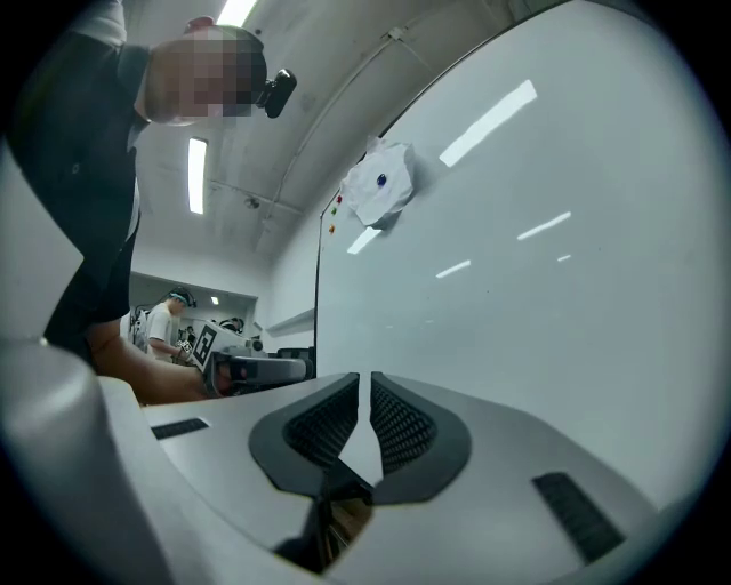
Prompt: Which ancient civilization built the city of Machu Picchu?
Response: Machu Picchu was built by the Inca.

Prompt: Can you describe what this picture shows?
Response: A fisheye view past a gripper's dark jaws shows a large whiteboard on the right, a person in a dark top on the left, and another person in the background of a white room.

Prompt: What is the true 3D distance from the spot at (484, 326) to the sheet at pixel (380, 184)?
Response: 38.1cm

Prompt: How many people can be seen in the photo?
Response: Two people

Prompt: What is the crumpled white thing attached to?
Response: The crumpled white thing is on the whiteboard.

